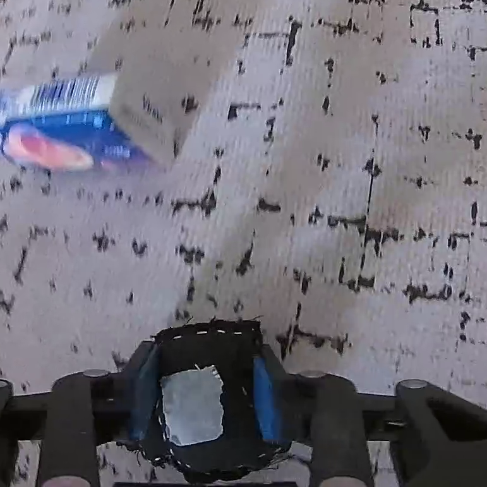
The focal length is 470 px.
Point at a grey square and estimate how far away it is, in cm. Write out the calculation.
Position in the image: (201, 395)
Edge pixels: (162, 410), (221, 403)
Span in the image = sqrt((221 - 162)^2 + (410 - 403)^2) = 59 px
Physical span: about 1.6 cm
Depth = focal length * physical span / span in the image = 470 * 1.6 / 59 = 12.7 cm
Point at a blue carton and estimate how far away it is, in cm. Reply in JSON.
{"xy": [59, 132], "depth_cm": 15.6}
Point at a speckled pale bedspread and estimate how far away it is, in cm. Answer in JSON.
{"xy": [381, 76], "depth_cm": 17.3}
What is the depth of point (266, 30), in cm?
19.1
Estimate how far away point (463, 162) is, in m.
0.156
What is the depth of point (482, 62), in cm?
16.2
